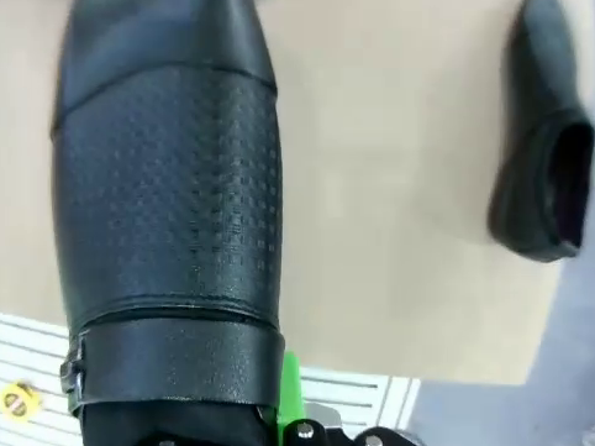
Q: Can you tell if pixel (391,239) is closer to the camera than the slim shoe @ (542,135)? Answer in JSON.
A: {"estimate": false}
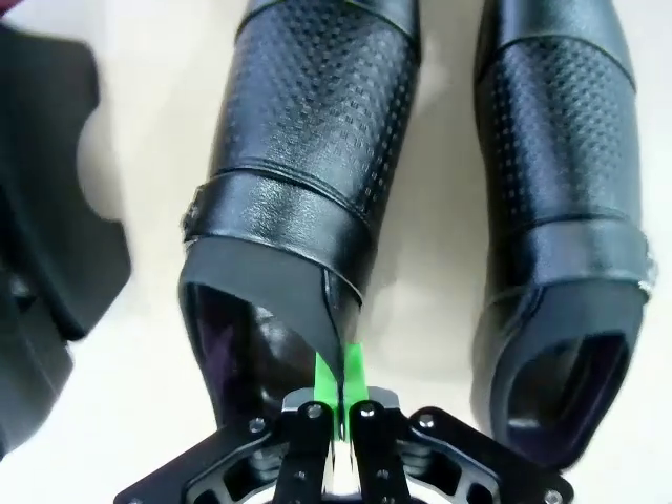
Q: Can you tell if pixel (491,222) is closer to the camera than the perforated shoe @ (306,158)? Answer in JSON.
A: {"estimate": false}
